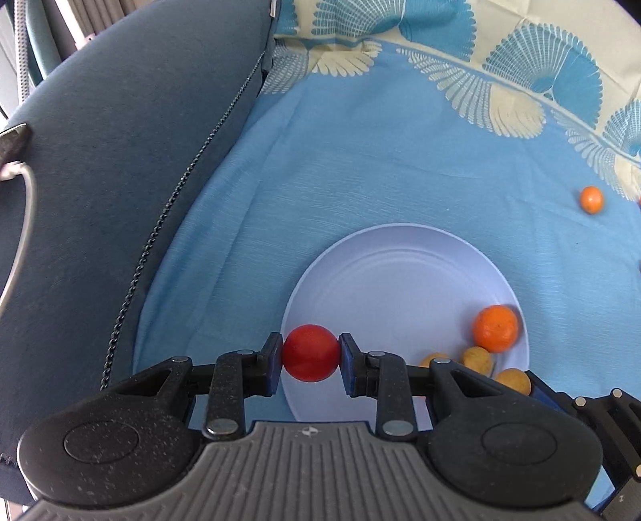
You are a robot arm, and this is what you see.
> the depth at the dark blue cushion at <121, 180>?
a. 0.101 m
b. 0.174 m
b
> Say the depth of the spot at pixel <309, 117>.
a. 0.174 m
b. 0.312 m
b
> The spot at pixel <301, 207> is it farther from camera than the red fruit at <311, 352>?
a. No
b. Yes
b
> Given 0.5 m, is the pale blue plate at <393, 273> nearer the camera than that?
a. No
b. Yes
b
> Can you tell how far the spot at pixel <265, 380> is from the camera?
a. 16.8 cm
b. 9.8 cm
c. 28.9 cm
b
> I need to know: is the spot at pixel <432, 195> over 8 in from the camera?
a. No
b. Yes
b
